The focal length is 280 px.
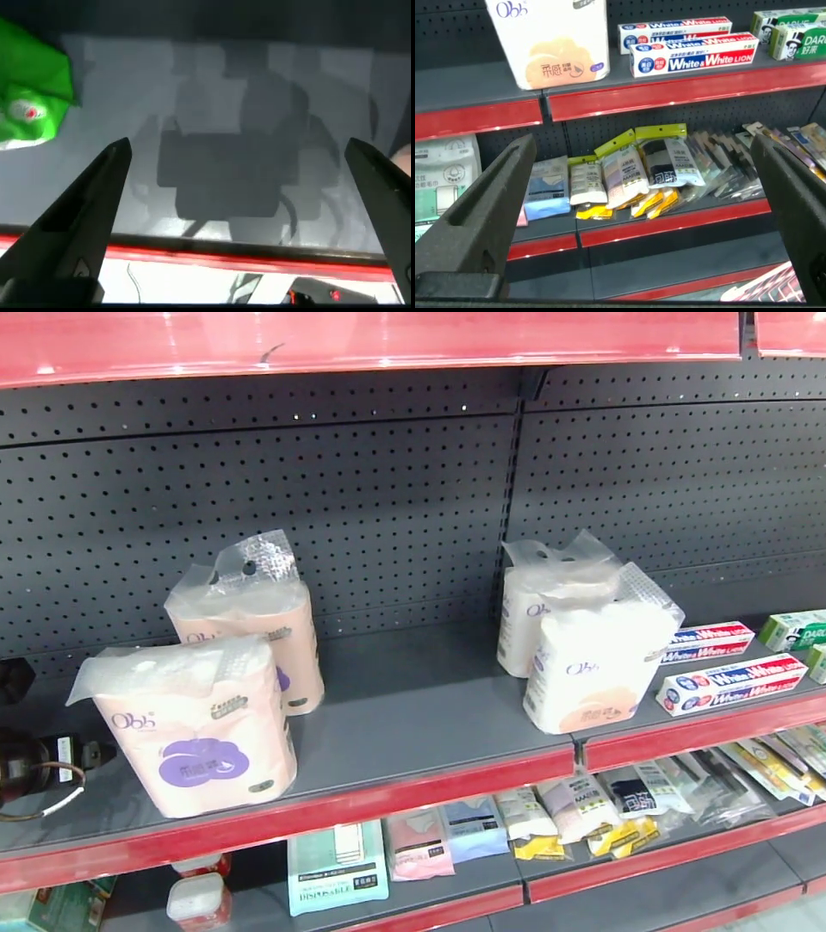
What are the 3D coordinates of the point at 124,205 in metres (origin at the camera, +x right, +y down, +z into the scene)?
(-0.052, 0.034, 0.184)

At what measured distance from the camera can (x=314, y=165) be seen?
0.177 m

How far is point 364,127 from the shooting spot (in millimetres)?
177

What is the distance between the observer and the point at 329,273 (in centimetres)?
17.0

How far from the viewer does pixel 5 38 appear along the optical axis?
0.146m

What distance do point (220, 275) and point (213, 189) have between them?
0.062m

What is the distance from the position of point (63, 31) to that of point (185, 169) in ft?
0.416

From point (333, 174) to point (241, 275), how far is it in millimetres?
92

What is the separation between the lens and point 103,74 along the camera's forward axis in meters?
0.193

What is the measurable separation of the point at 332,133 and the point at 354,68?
0.045 metres

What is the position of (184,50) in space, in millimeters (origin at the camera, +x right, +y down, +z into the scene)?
(-14, -69, 190)

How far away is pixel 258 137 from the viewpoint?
182mm

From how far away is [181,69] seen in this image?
7.44 inches

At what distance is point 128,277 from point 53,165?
0.303 feet

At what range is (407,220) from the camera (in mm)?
80

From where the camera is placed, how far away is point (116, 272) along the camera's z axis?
19.9 centimetres

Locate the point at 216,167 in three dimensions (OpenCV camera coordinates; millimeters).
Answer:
(7, 9, 182)

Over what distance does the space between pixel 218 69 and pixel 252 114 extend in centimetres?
3.7
